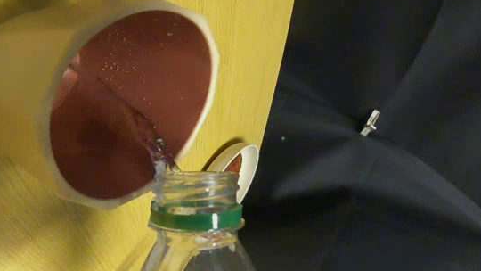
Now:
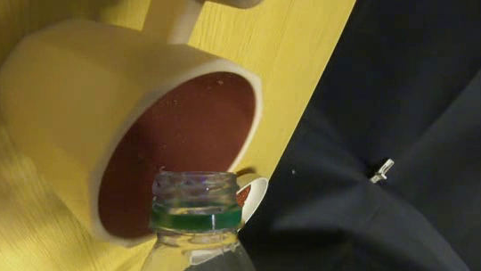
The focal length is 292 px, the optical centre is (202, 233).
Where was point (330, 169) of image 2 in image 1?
[318, 130]
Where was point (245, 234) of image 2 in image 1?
[247, 213]
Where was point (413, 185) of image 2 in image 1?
[404, 132]
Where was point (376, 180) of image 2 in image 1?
[366, 132]
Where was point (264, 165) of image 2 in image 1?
[251, 134]
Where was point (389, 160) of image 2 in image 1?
[375, 111]
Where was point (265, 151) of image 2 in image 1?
[249, 121]
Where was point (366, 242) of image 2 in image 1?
[371, 197]
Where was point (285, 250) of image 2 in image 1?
[291, 218]
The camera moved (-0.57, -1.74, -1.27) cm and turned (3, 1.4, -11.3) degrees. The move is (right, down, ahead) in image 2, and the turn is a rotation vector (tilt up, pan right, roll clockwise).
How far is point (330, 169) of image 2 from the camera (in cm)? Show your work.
In image 1: (318, 130)
Lens distortion: too large to triangulate
Depth ≈ 87.2 cm
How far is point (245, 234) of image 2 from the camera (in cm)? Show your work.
In image 1: (247, 213)
Lens distortion: small
With the camera's turn undone = (247, 213) rotated by (-3, -1.4, 11.3) degrees = (241, 237)
Parallax in x = 241 - 245 = -4 px, too small to triangulate
Depth ≈ 75.2 cm
